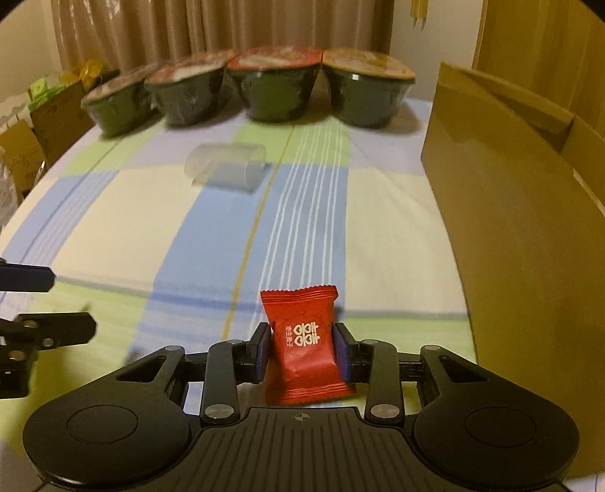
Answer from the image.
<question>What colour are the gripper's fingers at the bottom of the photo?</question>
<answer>black</answer>
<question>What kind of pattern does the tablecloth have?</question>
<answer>plaid with stripes</answer>
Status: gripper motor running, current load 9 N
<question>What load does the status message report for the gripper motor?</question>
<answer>9 N</answer>
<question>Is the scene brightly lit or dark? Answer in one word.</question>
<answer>bright</answer>
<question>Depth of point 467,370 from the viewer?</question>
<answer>Close to 7.0 cm.</answer>
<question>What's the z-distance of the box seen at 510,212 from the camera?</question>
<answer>Its depth is about 12.6 cm.</answer>
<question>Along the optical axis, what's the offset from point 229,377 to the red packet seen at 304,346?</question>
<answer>Roughly 5.2 cm farther from the camera.</answer>
